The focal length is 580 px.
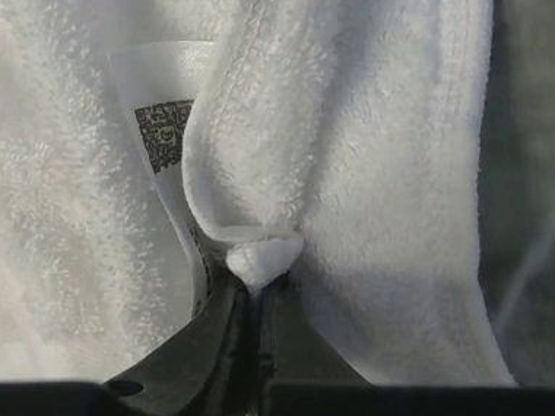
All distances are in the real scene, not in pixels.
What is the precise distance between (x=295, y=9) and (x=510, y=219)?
0.061 metres

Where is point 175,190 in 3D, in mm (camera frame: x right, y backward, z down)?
(-24, -136, -4)

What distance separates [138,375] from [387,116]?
7.0 centimetres

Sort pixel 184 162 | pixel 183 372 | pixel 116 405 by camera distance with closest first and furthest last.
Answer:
pixel 116 405 < pixel 183 372 < pixel 184 162

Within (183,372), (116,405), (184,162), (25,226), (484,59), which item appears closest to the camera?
(116,405)

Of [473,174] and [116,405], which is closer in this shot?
[116,405]

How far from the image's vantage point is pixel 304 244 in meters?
0.127

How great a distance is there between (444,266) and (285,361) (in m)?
0.047

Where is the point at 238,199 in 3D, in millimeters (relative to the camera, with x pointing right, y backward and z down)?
(-9, -129, -2)

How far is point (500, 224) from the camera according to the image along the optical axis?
119mm

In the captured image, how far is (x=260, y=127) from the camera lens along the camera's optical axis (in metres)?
0.122

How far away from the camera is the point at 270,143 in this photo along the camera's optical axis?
12.3 centimetres

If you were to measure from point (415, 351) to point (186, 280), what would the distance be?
0.058m

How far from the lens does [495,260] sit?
12.2 centimetres

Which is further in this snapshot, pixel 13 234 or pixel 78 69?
pixel 13 234

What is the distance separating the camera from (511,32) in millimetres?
108

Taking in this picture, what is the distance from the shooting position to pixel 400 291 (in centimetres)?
12.1

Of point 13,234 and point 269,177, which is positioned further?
point 13,234

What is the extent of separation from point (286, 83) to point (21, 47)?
7.1cm

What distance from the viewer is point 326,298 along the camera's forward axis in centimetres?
12.8

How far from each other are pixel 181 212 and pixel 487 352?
0.075 m

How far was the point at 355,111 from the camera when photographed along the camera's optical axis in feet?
0.393

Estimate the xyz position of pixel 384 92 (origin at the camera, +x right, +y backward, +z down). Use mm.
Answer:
(22, -117, -23)
